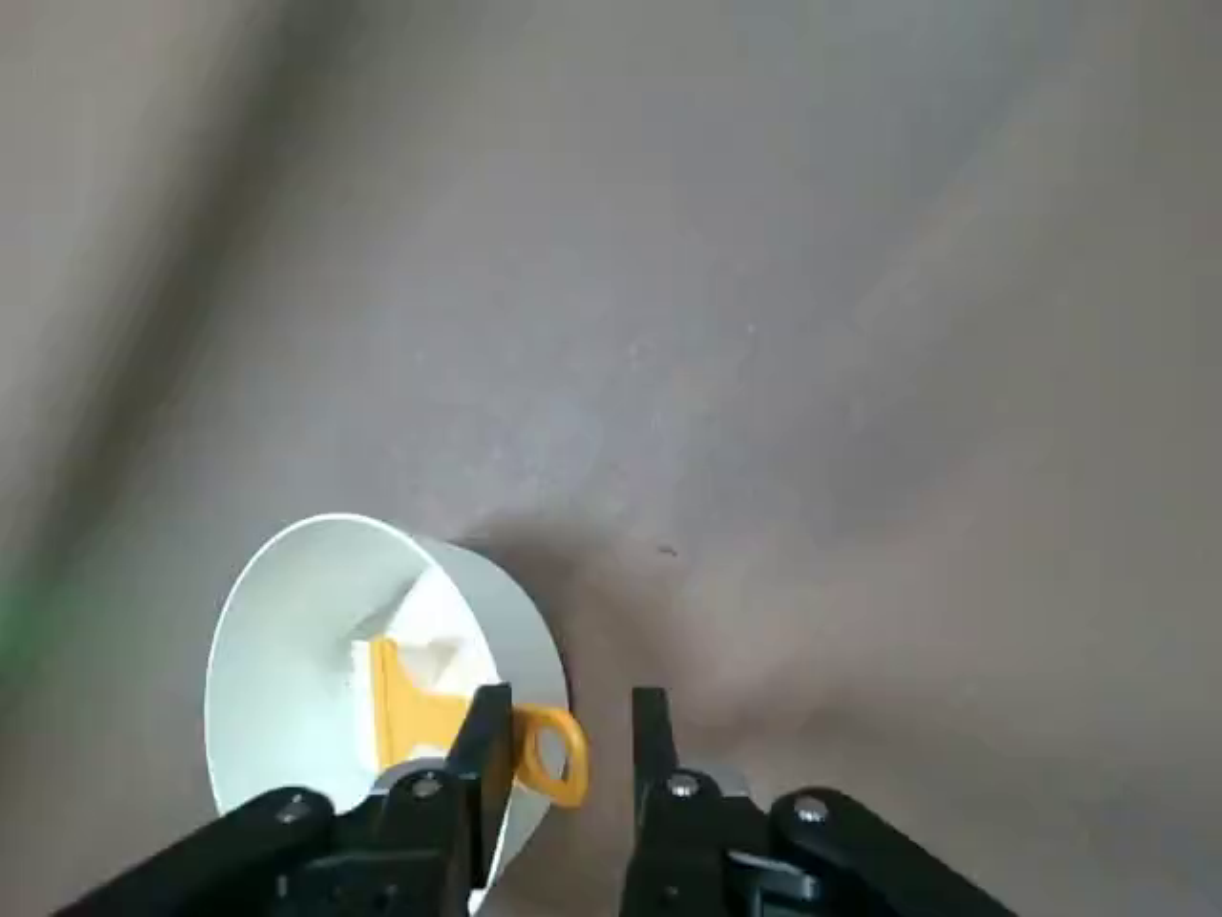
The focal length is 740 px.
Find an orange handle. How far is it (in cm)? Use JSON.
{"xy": [566, 791], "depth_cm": 14.5}
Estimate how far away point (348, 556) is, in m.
0.227
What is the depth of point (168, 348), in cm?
33.1
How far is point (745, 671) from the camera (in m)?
0.192
